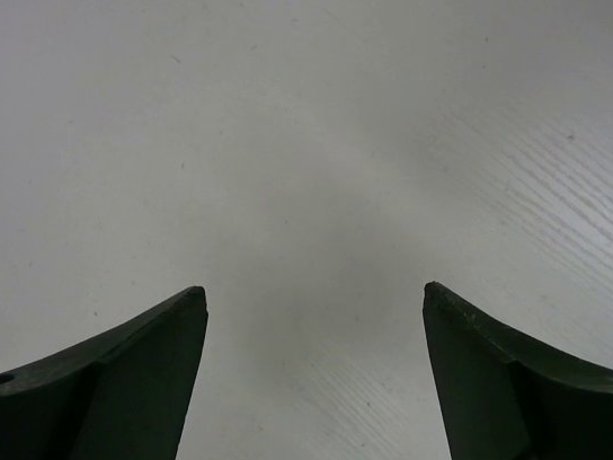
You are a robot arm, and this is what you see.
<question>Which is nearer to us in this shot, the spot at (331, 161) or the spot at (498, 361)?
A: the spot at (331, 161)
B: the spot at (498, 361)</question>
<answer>B</answer>
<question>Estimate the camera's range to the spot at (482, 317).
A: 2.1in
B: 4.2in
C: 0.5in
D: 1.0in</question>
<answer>B</answer>
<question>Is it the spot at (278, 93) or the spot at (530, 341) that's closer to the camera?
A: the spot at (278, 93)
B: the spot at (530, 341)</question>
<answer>B</answer>
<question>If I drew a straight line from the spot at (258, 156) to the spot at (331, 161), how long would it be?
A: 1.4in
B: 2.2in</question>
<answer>B</answer>
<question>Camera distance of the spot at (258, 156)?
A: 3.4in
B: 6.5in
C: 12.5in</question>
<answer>C</answer>
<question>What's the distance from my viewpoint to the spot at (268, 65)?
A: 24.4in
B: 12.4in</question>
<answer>B</answer>
